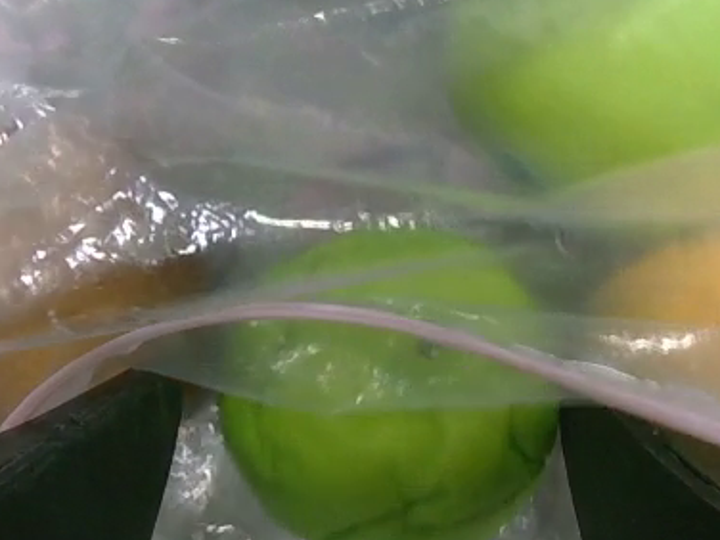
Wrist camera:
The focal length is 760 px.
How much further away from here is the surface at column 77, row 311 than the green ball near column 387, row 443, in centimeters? 3.7
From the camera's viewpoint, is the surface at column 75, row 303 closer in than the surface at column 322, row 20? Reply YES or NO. YES
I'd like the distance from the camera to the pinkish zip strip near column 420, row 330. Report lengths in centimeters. 13.2
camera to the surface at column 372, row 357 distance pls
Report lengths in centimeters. 13.4
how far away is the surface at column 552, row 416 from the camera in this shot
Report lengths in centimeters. 13.9
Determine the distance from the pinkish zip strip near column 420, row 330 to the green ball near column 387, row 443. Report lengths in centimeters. 2.1
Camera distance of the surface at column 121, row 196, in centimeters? 18.5
